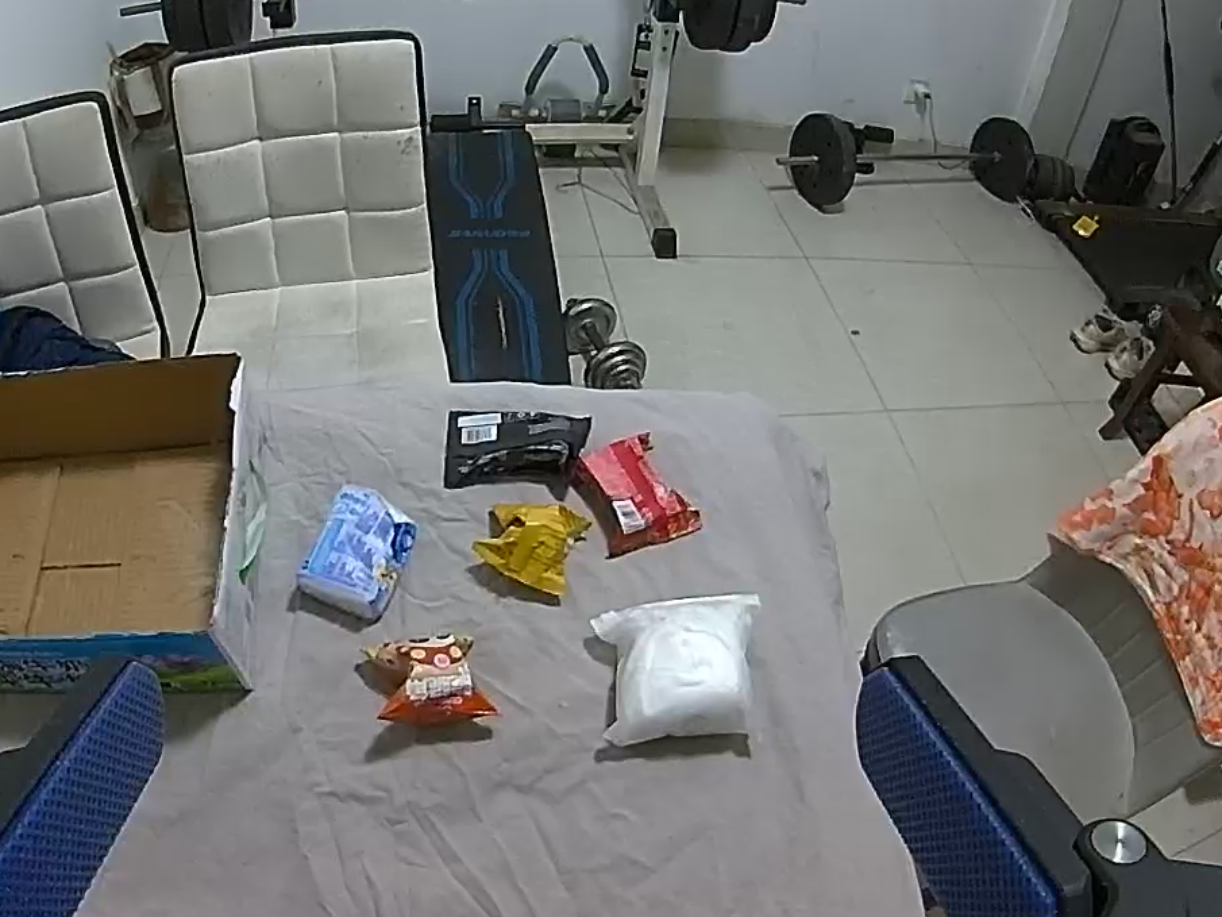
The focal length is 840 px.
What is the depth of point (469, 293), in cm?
177.1
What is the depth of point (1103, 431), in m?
1.762
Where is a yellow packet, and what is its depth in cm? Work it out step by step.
Pixel: (531, 548)
Opposite edges: (490, 527), (567, 557)
Apparent span = √((567 - 490)² + (557 - 527)²) = 83 px
Physical span ≈ 6.5 cm
Depth = focal length × physical span / apparent span = 840 × 6.5 / 83 = 65.8 cm
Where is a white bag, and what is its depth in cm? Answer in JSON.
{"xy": [682, 670], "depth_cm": 54.3}
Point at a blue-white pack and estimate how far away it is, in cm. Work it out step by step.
Pixel: (358, 548)
Opposite edges: (320, 533), (402, 572)
Apparent span = √((402 - 320)² + (572 - 533)²) = 91 px
Physical span ≈ 7.0 cm
Depth = focal length × physical span / apparent span = 840 × 7.0 / 91 = 64.6 cm
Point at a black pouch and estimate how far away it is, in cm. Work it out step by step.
Pixel: (513, 444)
Opposite edges: (446, 449), (582, 449)
Apparent span = 582 - 446 = 136 px
Physical span ≈ 11.8 cm
Depth = focal length × physical span / apparent span = 840 × 11.8 / 136 = 72.9 cm
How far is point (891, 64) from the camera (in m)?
2.318
